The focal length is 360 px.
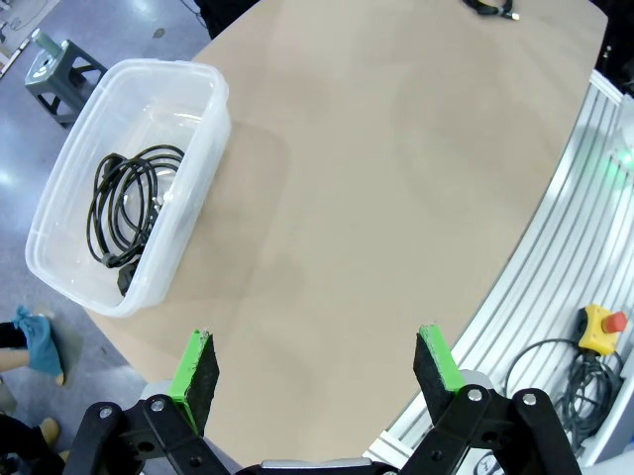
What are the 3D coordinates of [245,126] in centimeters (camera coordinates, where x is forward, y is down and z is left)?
(51.3, -17.7, 10.7)

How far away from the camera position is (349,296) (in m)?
0.452

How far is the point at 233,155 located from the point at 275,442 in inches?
15.88

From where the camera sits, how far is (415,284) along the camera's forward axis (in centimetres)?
44.9

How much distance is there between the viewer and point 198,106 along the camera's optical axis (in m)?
0.492

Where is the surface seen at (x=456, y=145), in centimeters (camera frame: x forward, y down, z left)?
(48.5, -14.3, -20.4)

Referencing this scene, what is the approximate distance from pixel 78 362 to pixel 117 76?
4.801 ft

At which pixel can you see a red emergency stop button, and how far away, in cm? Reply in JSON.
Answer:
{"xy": [606, 325], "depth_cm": 47.7}

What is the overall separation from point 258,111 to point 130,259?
28.7 cm

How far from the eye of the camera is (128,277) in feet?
1.399

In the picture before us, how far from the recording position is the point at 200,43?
65.50 inches

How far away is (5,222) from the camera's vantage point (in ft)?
5.045

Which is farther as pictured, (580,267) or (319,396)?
(580,267)

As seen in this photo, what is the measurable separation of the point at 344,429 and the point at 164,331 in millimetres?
275

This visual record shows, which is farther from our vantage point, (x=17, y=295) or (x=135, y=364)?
(x=17, y=295)

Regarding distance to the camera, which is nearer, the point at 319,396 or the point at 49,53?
the point at 319,396

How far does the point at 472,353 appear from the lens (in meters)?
0.555

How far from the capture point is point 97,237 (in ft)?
1.472
